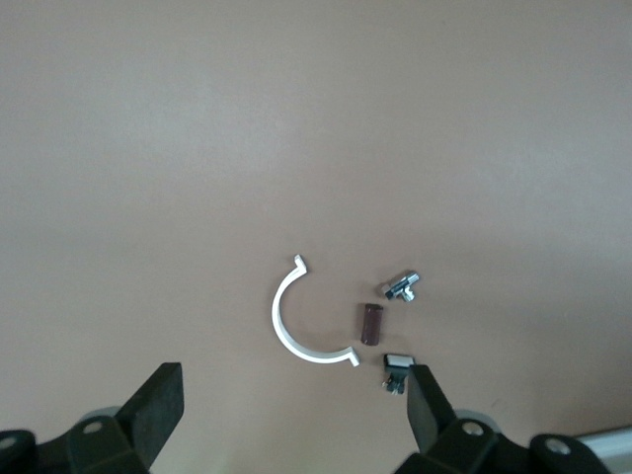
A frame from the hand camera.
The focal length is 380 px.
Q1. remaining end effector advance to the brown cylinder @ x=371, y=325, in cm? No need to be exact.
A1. 42

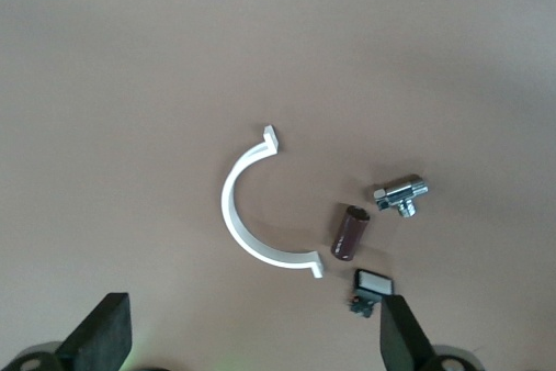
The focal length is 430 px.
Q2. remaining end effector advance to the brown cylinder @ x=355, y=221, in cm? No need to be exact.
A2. 32

